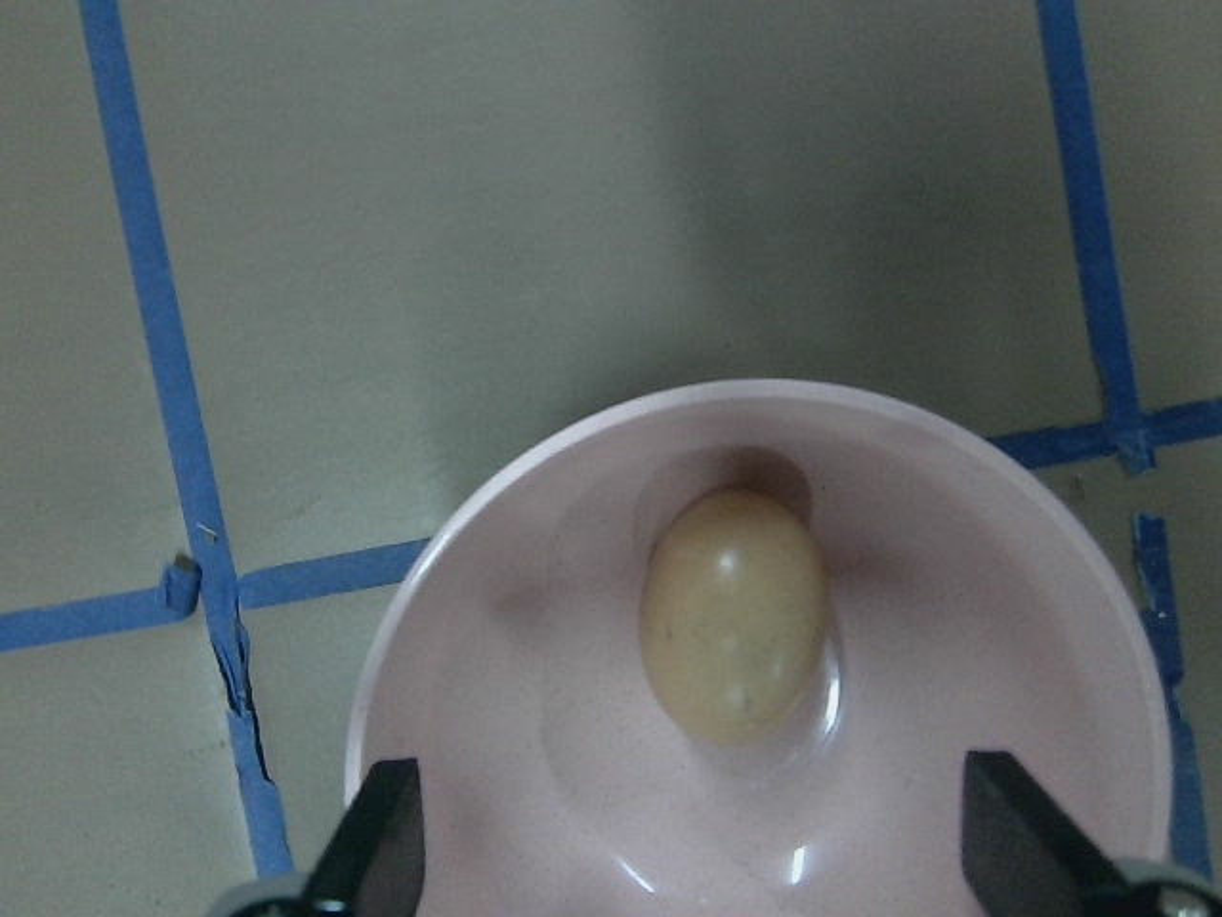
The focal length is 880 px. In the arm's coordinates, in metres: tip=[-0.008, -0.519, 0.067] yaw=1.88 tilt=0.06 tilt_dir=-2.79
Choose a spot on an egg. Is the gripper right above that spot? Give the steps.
Egg: at (736, 610)
Where the gripper would land: (672, 713)
Offset right in the picture ≈ 0.013 m
Offset up in the picture ≈ 0.024 m
Picture right, in the arm's axes = (cos(yaw), sin(yaw)) = (cos(1.88), sin(1.88)) = (-0.304, 0.953)
Picture up, in the arm's axes = (-sin(yaw), cos(yaw)) = (-0.953, -0.304)
Move = offset right × picture right + offset up × picture up = 0.013 × (-0.304, 0.953) + 0.024 × (-0.953, -0.304) = (-0.027, 0.005) m
New position = tip + move = (-0.008, -0.519) + (-0.027, 0.005) = (-0.035, -0.514) m
Length of the move = √((-0.027)² + 0.005²) = 0.027 m
Lined up (within 0.02 m)? 0.027 ≥ 0.02, so no
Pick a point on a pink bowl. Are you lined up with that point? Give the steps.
Pink bowl: at (990, 635)
Where the gripper would land: (672, 713)
Offset right in the picture ≈ 0.067 m
Offset up in the picture ≈ 0.019 m
Picture right, in the arm's axes = (cos(yaw), sin(yaw)) = (cos(1.88), sin(1.88)) = (-0.304, 0.953)
Picture up, in the arm's axes = (-sin(yaw), cos(yaw)) = (-0.953, -0.304)
Move = offset right × picture right + offset up × picture up = 0.067 × (-0.304, 0.953) + 0.019 × (-0.953, -0.304) = (-0.038, 0.058) m
New position = tip + move = (-0.008, -0.519) + (-0.038, 0.058) = (-0.046, -0.461) m
Length of the move = √((-0.038)² + 0.058²) = 0.069 m
Lined up (within 0.02 m)? 0.069 ≥ 0.02, so no
